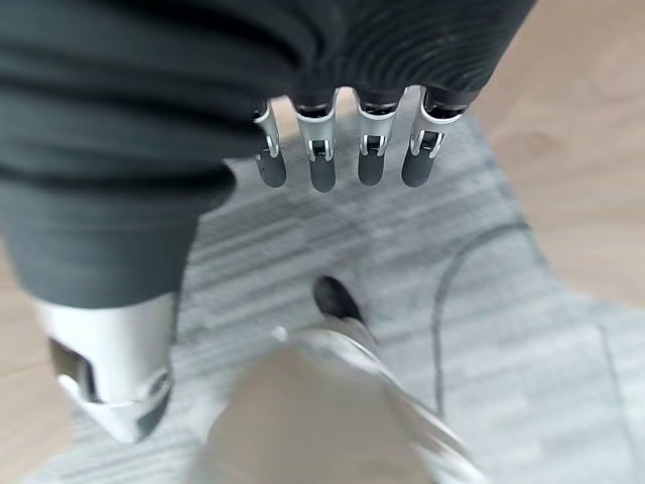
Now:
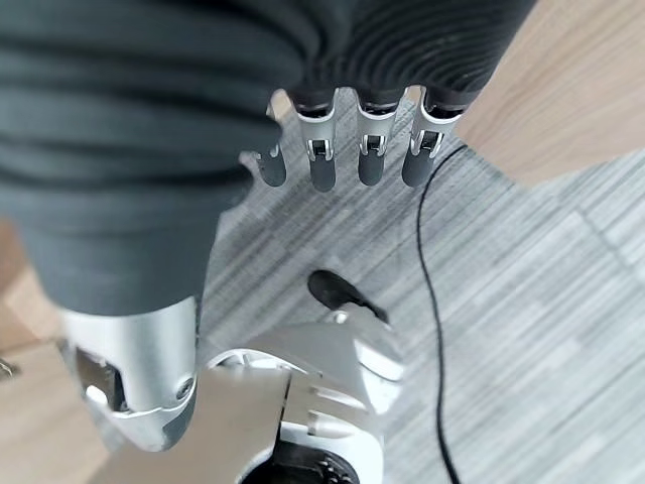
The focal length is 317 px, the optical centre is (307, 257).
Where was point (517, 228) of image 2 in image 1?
[539, 320]
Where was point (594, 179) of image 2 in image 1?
[631, 306]
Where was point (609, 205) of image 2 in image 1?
[632, 335]
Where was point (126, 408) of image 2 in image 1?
on the gripper
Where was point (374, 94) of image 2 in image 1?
on the gripper
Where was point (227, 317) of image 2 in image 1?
[220, 283]
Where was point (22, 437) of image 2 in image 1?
out of view
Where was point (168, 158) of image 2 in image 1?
on the gripper
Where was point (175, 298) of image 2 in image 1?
on the gripper
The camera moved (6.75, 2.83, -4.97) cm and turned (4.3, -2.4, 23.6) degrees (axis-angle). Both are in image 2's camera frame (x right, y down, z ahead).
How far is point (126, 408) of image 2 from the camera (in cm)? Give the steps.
Same point in image 1: it moves with the camera, so can't triangulate
Depth by eye ≈ 7.3 cm
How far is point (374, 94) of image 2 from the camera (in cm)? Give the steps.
Same point in image 1: it moves with the camera, so can't triangulate
Depth by eye ≈ 11.4 cm
